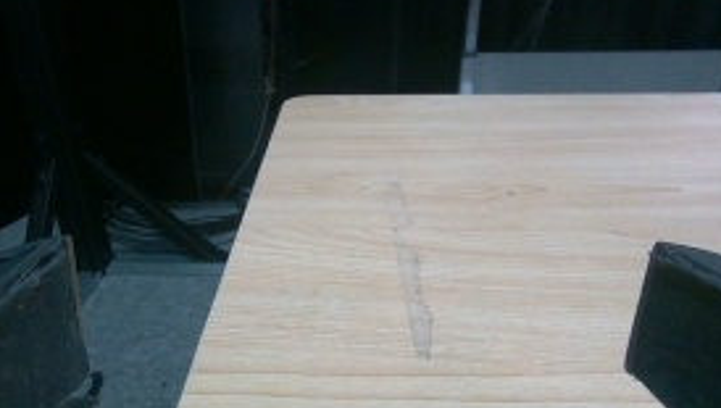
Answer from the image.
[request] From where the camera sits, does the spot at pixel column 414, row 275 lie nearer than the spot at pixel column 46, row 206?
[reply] yep
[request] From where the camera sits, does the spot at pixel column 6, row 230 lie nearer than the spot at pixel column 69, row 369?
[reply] nope
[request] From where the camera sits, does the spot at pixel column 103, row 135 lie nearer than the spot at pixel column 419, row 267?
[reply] nope
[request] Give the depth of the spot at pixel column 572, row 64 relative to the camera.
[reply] approx. 1.615 meters
